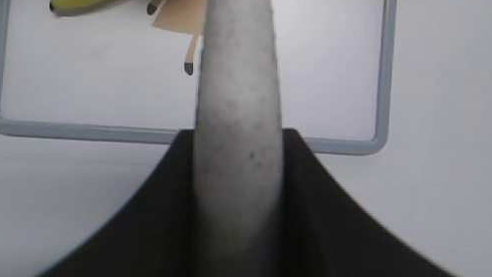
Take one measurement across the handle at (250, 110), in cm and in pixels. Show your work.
Actual size ≈ 1.6 cm
Opposite edges: (197, 110), (280, 110)
Apparent size = 280 - 197 = 83 px
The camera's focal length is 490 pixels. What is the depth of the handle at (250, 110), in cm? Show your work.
Distance from the camera = focal length × actual size / apparent size = 490 × 1.6 / 83 = 9.4 cm
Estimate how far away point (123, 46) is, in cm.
27.2
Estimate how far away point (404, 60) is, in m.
0.293
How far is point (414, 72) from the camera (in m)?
0.294
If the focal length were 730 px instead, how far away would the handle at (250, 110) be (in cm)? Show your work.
Distance from the camera = focal length × actual size / apparent size = 730 × 1.6 / 83 = 14.1 cm
